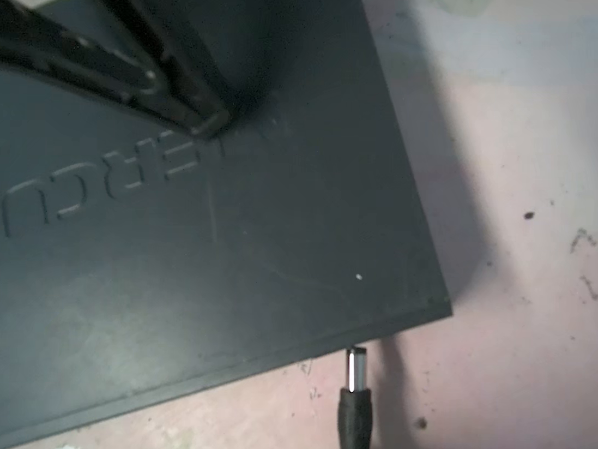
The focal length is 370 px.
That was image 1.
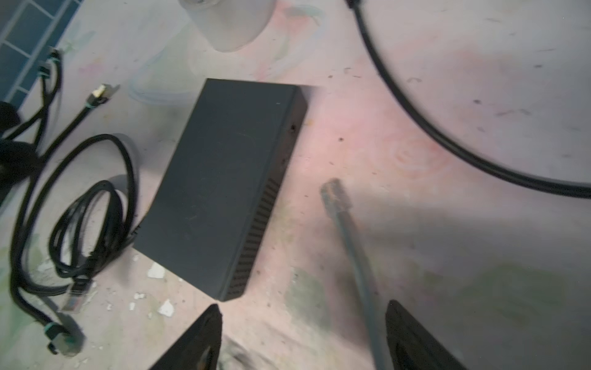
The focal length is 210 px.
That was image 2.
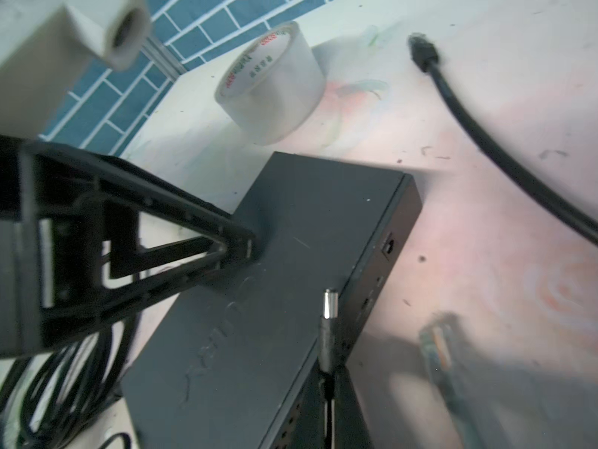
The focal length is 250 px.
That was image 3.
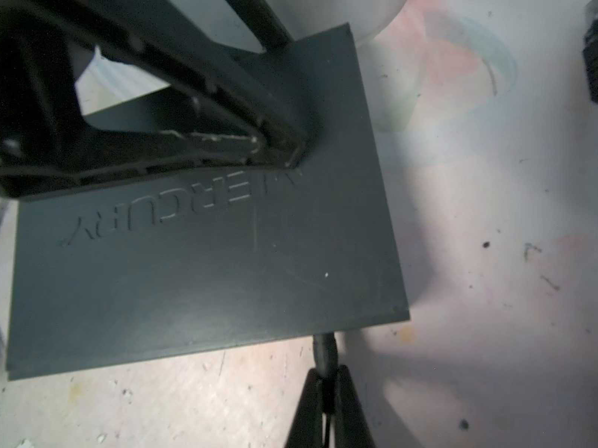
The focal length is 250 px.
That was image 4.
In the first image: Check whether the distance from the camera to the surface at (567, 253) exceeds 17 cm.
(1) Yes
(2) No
(2)
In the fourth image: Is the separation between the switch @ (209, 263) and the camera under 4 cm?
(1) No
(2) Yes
(1)
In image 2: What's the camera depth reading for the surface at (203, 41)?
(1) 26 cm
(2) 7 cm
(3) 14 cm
(1)
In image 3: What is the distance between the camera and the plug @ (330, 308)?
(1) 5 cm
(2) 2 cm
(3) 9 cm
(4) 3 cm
(3)
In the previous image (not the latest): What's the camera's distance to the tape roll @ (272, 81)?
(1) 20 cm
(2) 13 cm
(1)
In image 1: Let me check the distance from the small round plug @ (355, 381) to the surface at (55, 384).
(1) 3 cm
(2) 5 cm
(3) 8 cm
(3)
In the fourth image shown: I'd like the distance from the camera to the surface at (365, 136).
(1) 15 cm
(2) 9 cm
(2)
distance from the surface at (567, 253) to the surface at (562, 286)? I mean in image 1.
1 cm
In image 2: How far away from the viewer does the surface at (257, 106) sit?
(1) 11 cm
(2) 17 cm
(2)
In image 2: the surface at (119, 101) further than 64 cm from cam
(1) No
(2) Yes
(1)
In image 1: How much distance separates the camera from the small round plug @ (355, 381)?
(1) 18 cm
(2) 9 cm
(2)
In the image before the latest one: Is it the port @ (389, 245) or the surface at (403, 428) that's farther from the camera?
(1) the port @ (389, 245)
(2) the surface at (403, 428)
(1)
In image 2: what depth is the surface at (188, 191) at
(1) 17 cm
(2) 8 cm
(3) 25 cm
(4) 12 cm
(1)
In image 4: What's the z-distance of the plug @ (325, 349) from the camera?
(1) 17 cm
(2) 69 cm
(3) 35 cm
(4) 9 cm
(4)
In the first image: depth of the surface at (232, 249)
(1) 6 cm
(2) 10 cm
(2)
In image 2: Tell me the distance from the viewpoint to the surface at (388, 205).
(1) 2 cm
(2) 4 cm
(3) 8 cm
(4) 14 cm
(4)
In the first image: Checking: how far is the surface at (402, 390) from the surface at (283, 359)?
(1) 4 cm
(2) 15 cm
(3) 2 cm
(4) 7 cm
(1)
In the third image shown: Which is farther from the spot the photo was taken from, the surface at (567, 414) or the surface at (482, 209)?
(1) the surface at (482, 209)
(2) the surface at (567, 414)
(1)
